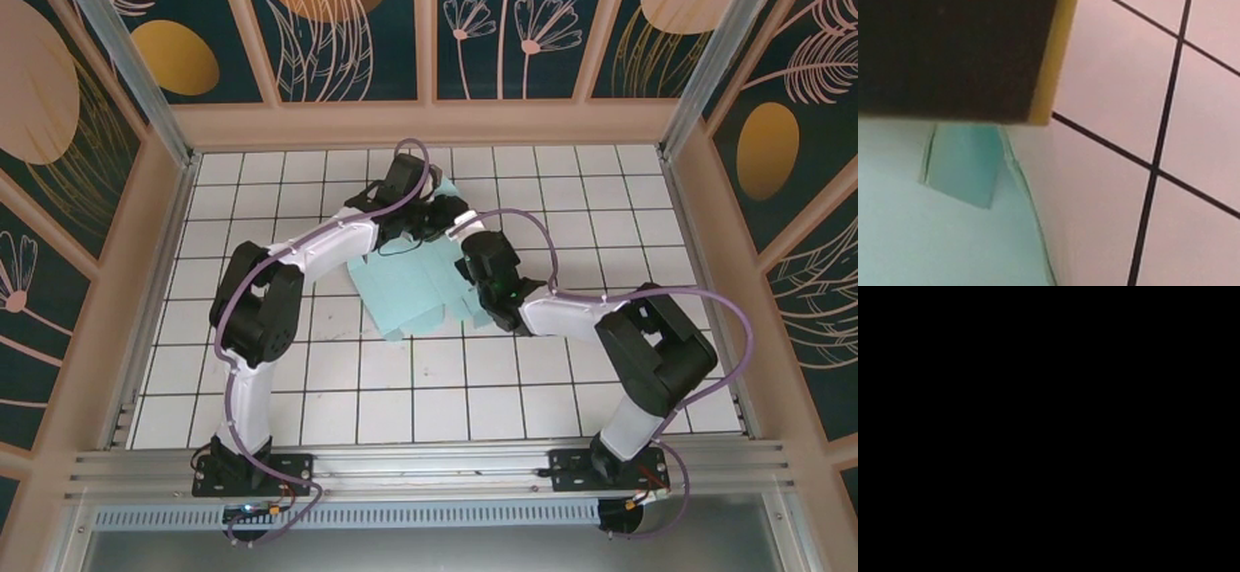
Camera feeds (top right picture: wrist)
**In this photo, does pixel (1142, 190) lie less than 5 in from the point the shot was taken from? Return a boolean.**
False

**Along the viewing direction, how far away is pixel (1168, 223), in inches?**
Around 10.5 in

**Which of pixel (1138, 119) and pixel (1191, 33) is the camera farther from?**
Pixel (1191, 33)

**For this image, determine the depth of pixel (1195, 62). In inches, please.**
Around 13.2 in

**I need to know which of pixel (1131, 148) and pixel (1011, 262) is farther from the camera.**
Pixel (1131, 148)

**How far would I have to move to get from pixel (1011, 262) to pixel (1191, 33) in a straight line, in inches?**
Around 7.9 in

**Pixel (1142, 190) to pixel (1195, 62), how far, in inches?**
Around 4.0 in

